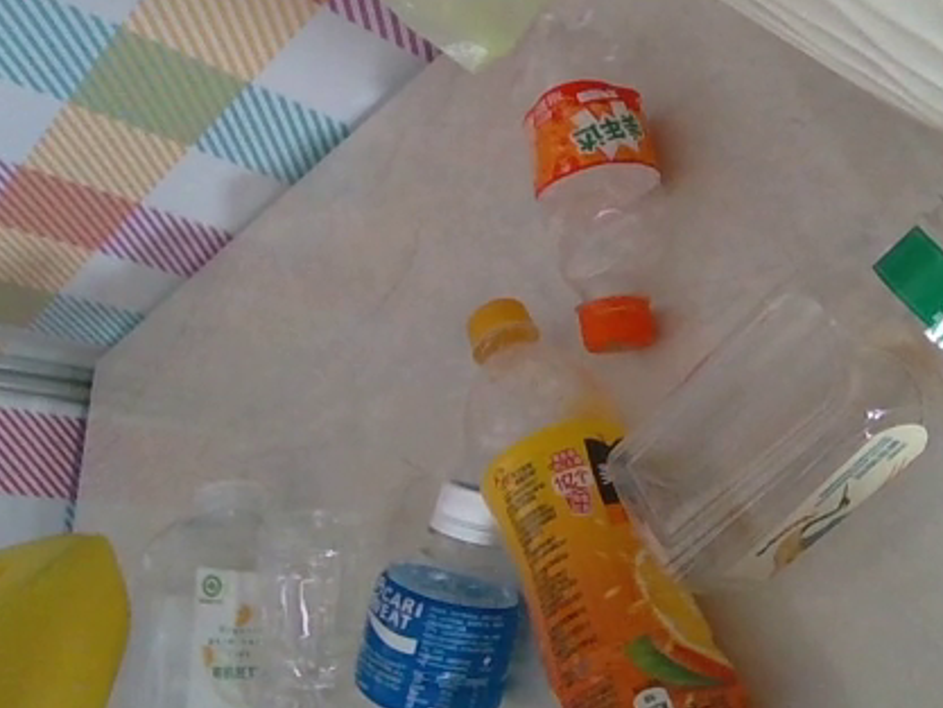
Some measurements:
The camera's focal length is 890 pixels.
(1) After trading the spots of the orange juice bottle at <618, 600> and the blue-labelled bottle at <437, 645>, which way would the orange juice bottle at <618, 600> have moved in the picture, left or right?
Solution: left
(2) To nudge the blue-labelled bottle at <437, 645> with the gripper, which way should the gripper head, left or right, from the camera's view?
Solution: left
